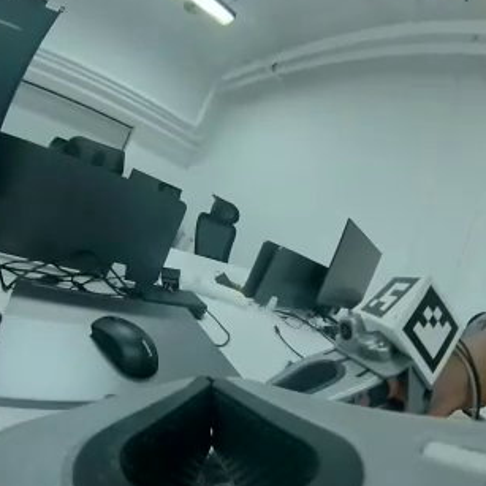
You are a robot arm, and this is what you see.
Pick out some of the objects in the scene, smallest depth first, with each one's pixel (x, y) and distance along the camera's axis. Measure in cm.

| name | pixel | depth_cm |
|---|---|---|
| black computer mouse | [125, 344] | 29.6 |
| black computer monitor | [268, 250] | 87.9 |
| black computer monitor | [347, 280] | 101.7 |
| black office chair | [102, 155] | 117.1 |
| black office chair | [216, 228] | 174.4 |

